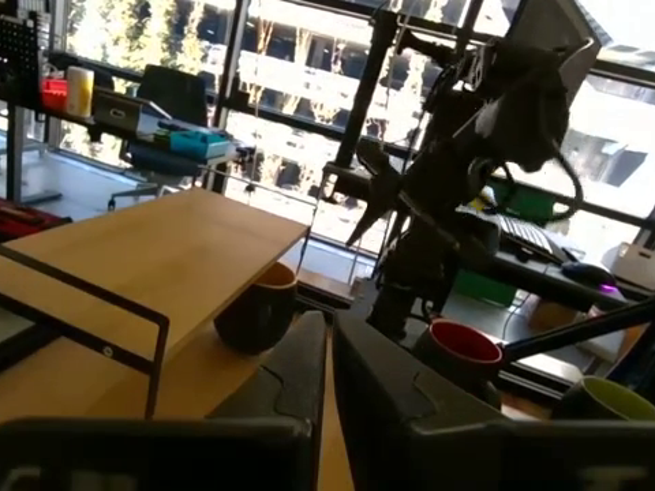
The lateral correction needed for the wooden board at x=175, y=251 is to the left.
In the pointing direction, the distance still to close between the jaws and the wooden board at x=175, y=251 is 341 mm.
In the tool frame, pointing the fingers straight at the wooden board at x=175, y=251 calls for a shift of 126 mm left and 105 mm down.
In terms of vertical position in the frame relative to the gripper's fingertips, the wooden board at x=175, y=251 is further up.
